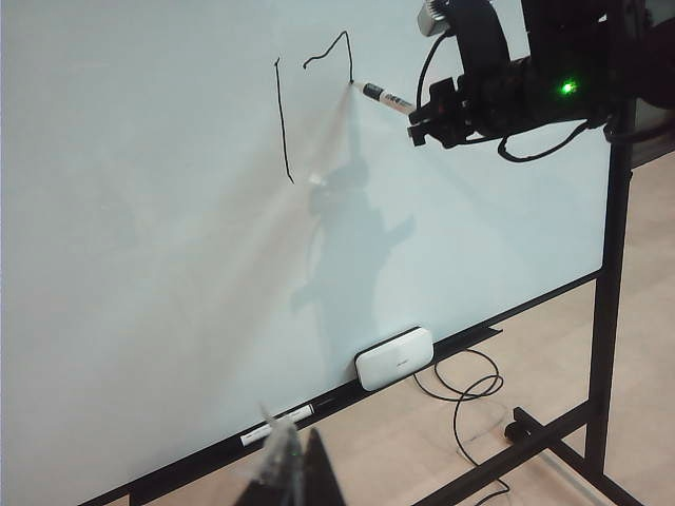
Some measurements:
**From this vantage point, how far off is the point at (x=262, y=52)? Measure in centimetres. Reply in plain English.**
Along the camera's viewing axis, the point at (x=262, y=52) is 53.2cm out.

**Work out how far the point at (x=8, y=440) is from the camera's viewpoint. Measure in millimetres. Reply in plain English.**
The range from the camera to the point at (x=8, y=440) is 545mm.

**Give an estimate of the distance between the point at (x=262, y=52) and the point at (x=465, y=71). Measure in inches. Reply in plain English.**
The direct distance between the point at (x=262, y=52) and the point at (x=465, y=71) works out to 9.2in.

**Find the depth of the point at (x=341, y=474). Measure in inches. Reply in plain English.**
The point at (x=341, y=474) sits 56.0in from the camera.

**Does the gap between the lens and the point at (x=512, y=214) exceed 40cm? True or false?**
True.

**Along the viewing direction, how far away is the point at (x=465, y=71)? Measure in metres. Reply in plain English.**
Relative to the camera, the point at (x=465, y=71) sits at a depth of 0.426m.

